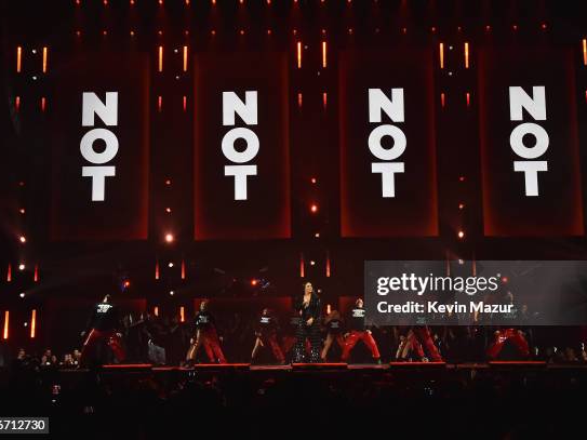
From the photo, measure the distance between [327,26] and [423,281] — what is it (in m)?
6.21

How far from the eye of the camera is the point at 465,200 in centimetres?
1519

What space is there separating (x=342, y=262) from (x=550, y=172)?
5.10 metres

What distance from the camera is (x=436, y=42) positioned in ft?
50.5

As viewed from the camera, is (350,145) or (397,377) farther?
(350,145)

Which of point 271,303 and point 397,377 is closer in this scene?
point 397,377

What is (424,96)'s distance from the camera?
50.6 feet

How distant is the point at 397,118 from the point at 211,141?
431 cm

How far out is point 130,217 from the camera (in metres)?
15.6

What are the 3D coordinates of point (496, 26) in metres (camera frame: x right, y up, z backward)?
(4.67, 4.45, -15.38)

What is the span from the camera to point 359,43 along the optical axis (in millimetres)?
15484

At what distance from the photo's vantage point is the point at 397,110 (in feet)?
50.0

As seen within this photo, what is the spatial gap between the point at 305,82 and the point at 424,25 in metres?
3.02

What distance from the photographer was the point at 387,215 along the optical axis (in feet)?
50.2

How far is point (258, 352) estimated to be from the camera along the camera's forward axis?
15132 millimetres

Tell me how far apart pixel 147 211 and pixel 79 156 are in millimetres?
1987

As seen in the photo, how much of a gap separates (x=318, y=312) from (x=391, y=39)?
258 inches

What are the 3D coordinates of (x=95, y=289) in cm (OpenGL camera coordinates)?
(-455, -159, -1554)

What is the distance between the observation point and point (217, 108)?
15688 mm

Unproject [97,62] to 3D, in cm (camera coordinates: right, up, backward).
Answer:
(-459, 370, -1584)
